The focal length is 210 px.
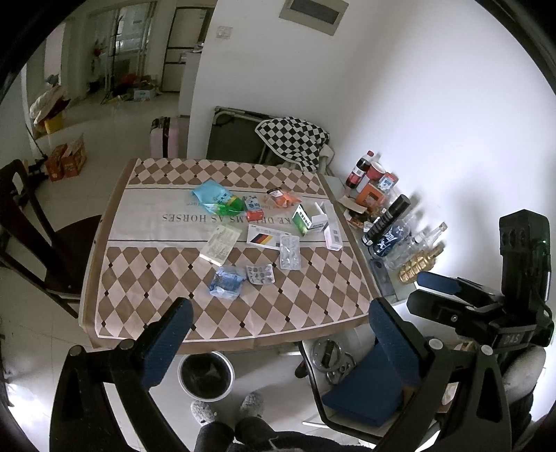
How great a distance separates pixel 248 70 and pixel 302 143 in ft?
2.055

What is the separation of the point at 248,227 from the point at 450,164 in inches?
31.97

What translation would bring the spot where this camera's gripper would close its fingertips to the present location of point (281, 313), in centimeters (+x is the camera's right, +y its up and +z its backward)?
(0.2, -17.0, -41.1)

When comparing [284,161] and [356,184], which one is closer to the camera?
[356,184]

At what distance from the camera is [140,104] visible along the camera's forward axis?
2378 mm

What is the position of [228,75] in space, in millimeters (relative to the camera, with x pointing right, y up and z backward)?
(-334, 1042, -1052)

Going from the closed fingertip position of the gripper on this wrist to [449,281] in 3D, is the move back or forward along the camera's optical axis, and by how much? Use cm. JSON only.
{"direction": "forward", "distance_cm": 5.2}

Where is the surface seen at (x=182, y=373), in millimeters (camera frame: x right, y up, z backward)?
(-426, -595, -718)

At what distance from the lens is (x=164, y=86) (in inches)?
107.22

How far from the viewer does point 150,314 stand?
0.421 meters

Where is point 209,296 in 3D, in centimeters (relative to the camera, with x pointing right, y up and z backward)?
(-18.2, -15.3, -50.6)

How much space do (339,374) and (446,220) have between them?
2.520 feet

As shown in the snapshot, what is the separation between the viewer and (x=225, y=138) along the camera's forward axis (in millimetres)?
1342

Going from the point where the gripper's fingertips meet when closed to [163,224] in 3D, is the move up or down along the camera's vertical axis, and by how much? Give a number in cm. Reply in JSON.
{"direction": "up", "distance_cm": 7.3}

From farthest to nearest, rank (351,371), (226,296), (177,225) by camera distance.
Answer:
(351,371)
(177,225)
(226,296)

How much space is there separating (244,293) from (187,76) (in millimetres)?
2564

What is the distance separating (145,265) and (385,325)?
0.576 meters

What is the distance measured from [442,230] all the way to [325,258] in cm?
49.1

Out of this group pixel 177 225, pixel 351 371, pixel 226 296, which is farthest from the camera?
pixel 351 371

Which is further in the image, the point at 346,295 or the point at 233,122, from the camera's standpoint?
the point at 233,122

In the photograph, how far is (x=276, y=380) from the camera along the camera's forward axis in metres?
1.030

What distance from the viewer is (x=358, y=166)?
0.961m

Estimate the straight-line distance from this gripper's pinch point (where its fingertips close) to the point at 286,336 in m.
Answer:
0.457

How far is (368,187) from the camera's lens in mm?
919

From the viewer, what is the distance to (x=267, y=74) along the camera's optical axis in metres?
1.082

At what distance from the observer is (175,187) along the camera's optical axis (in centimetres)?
68.1

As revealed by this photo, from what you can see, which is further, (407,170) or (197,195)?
(407,170)
